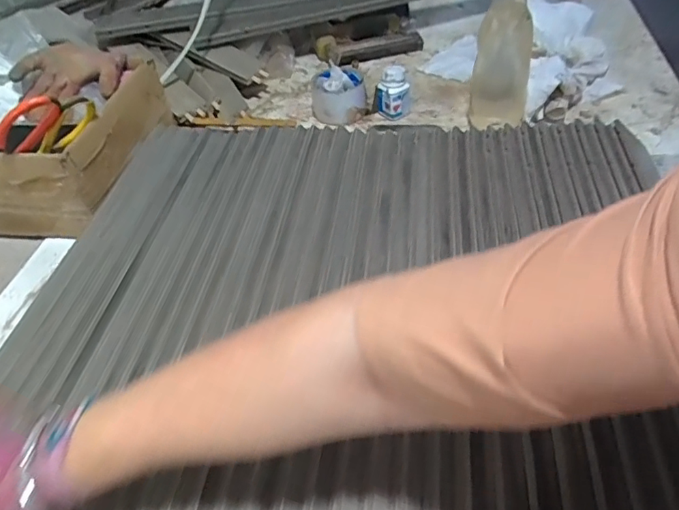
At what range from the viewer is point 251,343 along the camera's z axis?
279mm

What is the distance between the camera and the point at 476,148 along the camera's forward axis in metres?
0.608

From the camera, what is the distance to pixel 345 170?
610mm

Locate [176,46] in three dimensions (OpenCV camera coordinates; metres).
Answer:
(-0.301, -0.386, 0.936)

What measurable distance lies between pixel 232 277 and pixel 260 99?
20.33 inches

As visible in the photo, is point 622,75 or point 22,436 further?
point 622,75

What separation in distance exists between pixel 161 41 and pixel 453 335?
3.089ft

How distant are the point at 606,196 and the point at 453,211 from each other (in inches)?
6.29

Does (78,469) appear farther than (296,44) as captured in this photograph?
No

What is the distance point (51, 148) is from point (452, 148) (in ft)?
1.557

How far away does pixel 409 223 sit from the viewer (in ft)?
1.761

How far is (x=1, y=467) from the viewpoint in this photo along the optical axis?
30.6 centimetres

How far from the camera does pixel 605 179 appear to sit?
544mm

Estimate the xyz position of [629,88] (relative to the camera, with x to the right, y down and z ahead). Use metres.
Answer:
(0.425, -0.244, 0.743)

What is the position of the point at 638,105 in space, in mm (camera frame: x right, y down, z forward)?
(423, -212, 718)

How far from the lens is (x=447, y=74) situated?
34.15 inches

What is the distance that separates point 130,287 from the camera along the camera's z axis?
501 millimetres

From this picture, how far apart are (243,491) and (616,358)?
262 millimetres

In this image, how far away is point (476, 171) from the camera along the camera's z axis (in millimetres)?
581

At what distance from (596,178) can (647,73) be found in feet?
1.163

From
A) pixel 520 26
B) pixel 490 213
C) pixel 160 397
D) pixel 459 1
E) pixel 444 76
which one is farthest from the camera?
pixel 459 1

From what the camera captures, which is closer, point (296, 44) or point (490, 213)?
point (490, 213)

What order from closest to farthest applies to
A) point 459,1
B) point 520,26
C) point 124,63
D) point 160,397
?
point 160,397 < point 520,26 < point 124,63 < point 459,1
